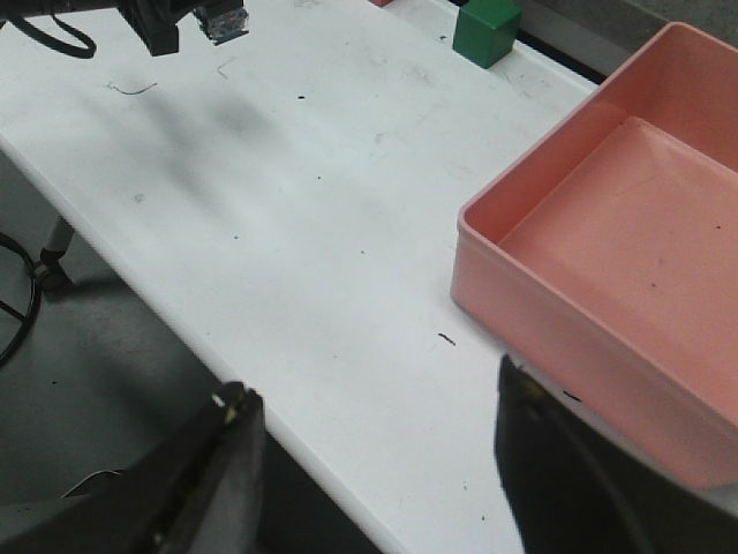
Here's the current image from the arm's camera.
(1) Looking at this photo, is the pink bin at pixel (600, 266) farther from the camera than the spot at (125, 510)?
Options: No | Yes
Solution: Yes
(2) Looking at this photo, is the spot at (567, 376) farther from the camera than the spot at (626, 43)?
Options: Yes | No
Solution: No
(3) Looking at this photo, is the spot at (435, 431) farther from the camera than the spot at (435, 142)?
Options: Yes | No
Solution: No
